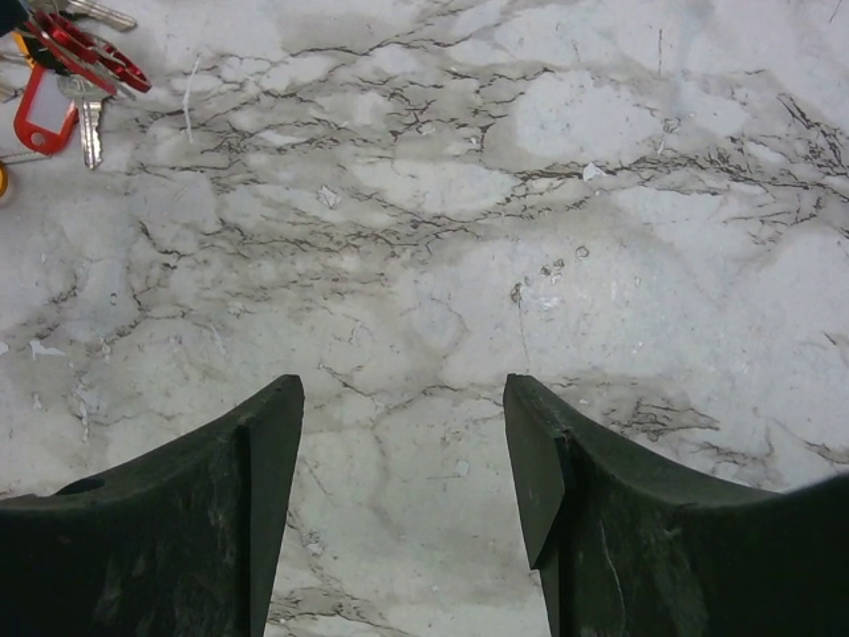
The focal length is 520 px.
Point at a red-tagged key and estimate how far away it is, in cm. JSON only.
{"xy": [45, 118], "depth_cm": 24.7}
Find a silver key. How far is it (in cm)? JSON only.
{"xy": [74, 86], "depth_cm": 24.8}
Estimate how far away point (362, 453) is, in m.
0.245
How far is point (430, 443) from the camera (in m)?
0.243
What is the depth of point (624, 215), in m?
0.240
